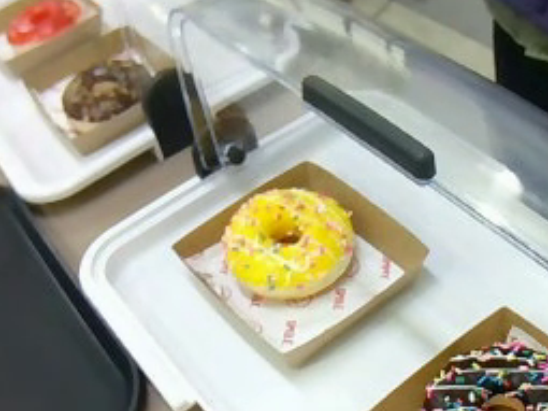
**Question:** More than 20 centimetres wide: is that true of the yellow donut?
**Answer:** No.

